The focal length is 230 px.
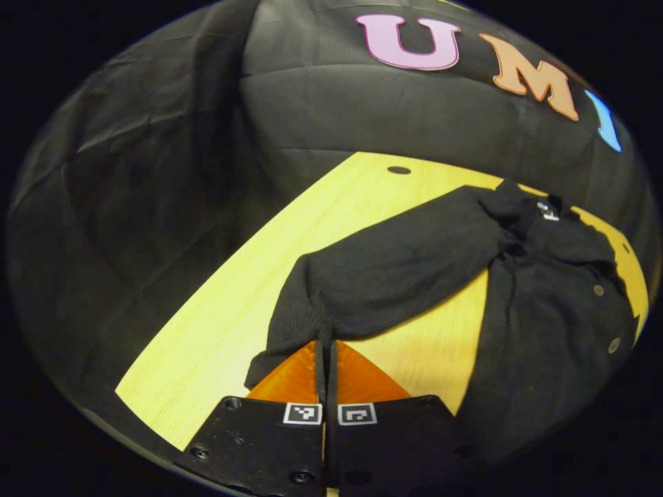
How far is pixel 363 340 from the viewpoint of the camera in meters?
0.151

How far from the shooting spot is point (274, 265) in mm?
220

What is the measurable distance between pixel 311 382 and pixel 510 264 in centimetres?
23.0

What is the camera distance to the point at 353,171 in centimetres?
42.3

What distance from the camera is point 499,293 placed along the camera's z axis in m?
0.158

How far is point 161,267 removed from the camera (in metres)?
0.390

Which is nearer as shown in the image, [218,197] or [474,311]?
[474,311]

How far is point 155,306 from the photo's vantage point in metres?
0.369

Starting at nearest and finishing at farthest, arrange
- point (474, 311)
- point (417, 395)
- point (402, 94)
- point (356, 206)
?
point (417, 395) < point (474, 311) < point (356, 206) < point (402, 94)

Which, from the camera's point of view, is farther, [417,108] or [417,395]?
[417,108]

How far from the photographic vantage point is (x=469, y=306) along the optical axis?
0.165m

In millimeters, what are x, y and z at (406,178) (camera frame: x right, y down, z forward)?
(147, -157, 393)

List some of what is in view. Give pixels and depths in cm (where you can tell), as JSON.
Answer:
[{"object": "black button-front garment", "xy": [552, 317]}, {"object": "long black knit sleeve", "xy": [386, 276], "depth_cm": 18.8}, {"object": "pale yellow wooden table", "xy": [221, 338], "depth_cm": 15.2}]

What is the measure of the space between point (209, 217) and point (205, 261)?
0.140 metres

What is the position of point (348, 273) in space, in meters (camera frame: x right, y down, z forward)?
(0.015, 0.026, 0.195)

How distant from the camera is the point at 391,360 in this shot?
0.444 feet

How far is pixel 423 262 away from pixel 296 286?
12.0cm

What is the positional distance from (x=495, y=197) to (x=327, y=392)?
14.81 inches
